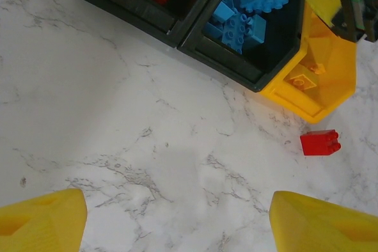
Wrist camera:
> What forward distance along the gripper's pointing direction separates the fingertips from the marble near (132, 132) in inches?
5.7 inches
> How far is it, along the gripper's heading, from the fingertips to the yellow bin near (330, 68) in inches?
11.3 inches
> how far left or right do the fingers have to go to be in line with the marble near (132, 132)
(in inches)
left 1.9 inches
> How far to the side of the end effector does the yellow bin near (330, 68) lie in inches?
right 8.5 inches
